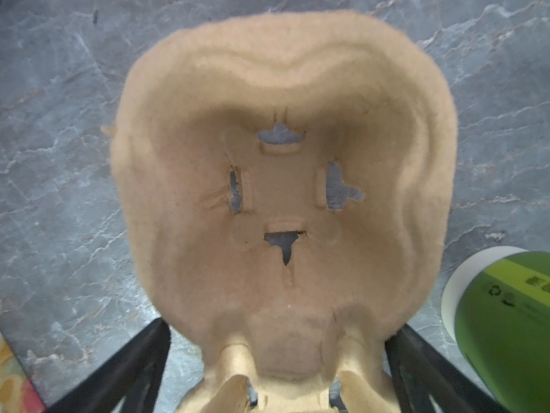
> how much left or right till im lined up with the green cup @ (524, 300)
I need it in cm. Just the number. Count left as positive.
-9.7
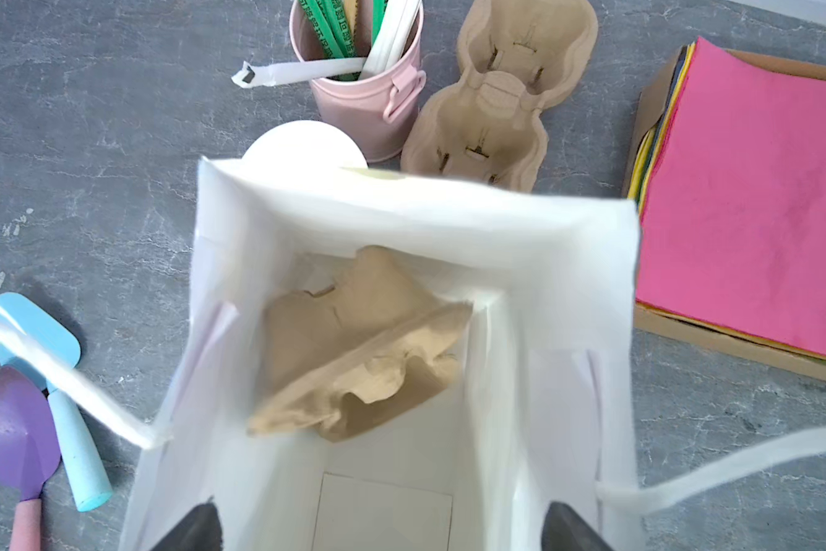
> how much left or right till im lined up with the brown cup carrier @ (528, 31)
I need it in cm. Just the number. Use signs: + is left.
-13.8
